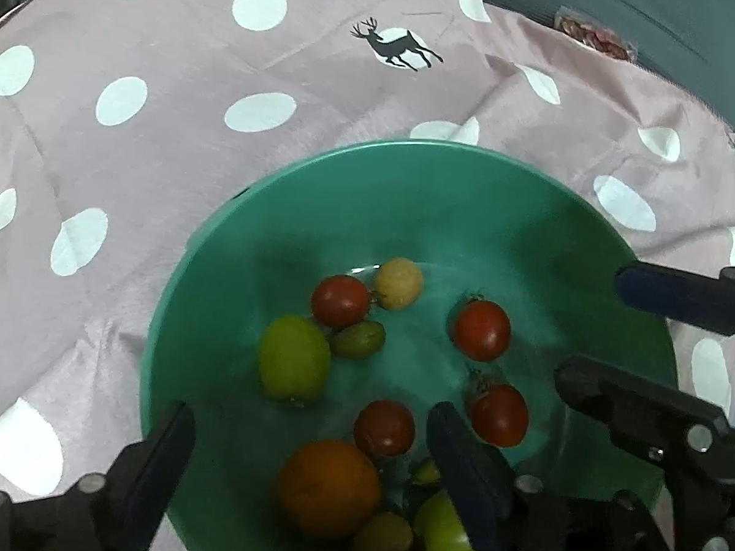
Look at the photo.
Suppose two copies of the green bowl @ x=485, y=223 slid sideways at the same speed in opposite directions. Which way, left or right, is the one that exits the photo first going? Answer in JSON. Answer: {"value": "right"}
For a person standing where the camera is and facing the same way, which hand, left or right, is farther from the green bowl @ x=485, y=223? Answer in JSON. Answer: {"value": "left"}
